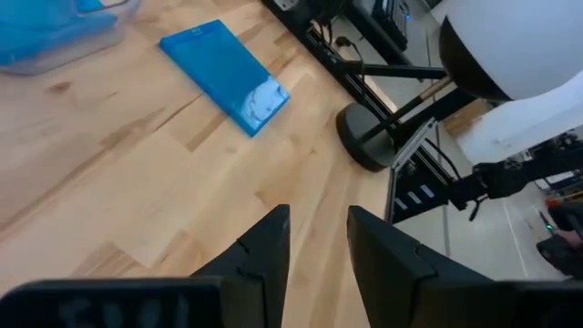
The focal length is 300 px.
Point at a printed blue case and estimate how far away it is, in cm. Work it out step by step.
Location: (203, 48)
Opposite edges: (186, 30), (272, 116)
Size in the image = sqrt((272 - 186)^2 + (116 - 30)^2) = 122 px
True size: about 18.1 cm
Depth = focal length * true size / size in the image = 300 * 18.1 / 122 = 44.5 cm
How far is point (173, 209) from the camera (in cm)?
30.5
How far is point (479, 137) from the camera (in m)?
4.38
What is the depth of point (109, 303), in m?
0.04
